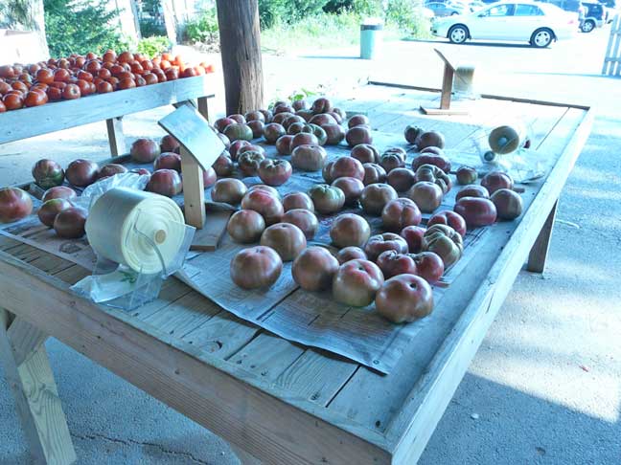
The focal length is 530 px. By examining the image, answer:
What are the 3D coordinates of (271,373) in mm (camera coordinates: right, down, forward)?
(-79, 287, 1069)

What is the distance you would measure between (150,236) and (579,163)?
5.39 meters

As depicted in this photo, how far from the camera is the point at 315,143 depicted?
2361 millimetres

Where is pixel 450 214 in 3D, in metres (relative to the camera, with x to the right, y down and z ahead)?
(0.44, -0.06, 1.64)

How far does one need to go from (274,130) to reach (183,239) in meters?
1.32

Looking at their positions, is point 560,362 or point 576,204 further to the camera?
point 576,204

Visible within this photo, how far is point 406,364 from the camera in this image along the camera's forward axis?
3.62 feet

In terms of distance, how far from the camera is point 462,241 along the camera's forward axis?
1.57 m

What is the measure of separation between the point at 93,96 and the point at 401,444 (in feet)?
11.9

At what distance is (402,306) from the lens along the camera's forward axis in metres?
1.20

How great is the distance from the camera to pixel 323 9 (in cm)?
1872

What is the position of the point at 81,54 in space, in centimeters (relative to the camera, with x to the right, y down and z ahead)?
(-479, -375, 1104)

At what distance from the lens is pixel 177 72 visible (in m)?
4.55

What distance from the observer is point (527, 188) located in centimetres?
208

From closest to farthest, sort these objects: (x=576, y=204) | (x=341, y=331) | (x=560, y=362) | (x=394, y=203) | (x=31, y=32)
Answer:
(x=341, y=331) < (x=394, y=203) < (x=560, y=362) < (x=576, y=204) < (x=31, y=32)

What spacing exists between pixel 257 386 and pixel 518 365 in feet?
6.26

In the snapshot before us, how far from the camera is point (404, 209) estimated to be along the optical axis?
166 centimetres

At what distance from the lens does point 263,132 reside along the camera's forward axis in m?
2.73

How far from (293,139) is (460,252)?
1151 mm

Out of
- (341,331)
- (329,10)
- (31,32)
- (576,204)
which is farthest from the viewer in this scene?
(329,10)

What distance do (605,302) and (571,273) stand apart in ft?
1.29

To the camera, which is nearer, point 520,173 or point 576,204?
point 520,173

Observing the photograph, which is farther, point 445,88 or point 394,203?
point 445,88
